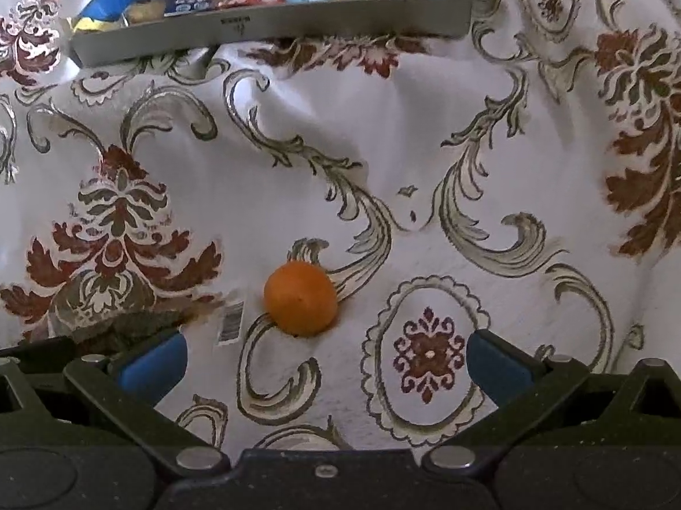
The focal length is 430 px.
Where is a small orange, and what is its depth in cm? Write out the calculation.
Location: (300, 299)
Opposite edges: (279, 268), (323, 330)
Apparent span = √((323 - 279)² + (330 - 268)²) = 76 px
True span ≈ 3.8 cm
Depth = focal length · true span / apparent span = 430 · 3.8 / 76 = 21.5 cm
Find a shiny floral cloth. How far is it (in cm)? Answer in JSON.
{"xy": [567, 178], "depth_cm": 24.1}
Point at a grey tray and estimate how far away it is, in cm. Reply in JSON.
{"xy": [407, 14], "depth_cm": 29.4}
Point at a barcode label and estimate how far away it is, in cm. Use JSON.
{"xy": [233, 314], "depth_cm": 21.9}
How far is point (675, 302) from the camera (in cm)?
13.5
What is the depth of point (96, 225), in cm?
26.6
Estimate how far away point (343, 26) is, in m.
0.31
